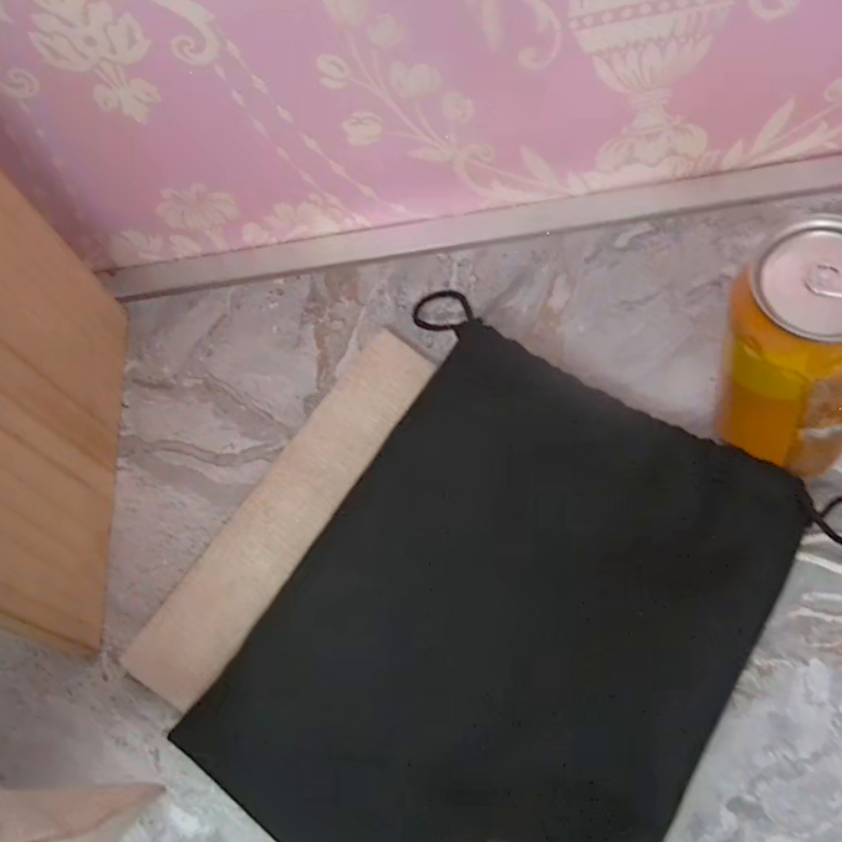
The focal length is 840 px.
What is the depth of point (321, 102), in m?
0.452
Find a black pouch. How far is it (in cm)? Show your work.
Position in the image: (490, 661)
Endpoints: (340, 505), (701, 748)
Apparent size = √((701 − 340)² + (748 − 505)²) = 435 px
Actual size ≈ 19.5 cm
Depth = focal length × actual size ÷ apparent size = 840 × 19.5 ÷ 435 = 37.7 cm
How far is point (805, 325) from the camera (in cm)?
31.1
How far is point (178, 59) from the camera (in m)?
0.424
